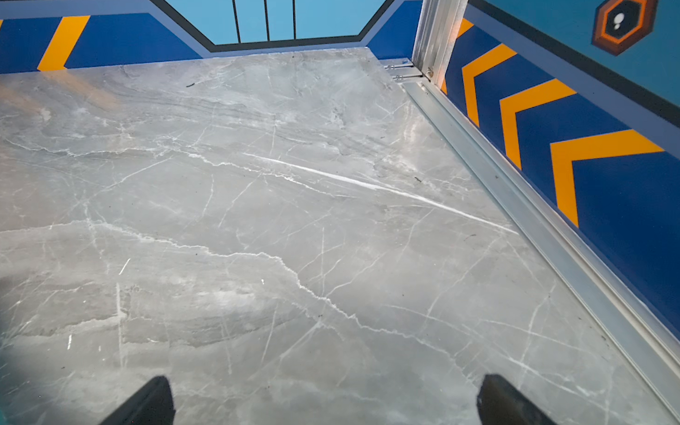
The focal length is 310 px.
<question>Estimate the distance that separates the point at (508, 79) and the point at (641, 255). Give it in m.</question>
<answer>It comes to 0.208 metres.</answer>
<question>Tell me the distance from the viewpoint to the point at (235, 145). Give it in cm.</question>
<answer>28.5 centimetres or so.</answer>
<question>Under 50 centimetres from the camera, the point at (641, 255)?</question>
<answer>yes</answer>
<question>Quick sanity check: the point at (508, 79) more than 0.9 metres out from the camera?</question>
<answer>no</answer>
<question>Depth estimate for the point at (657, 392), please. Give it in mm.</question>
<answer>About 172 millimetres from the camera.</answer>
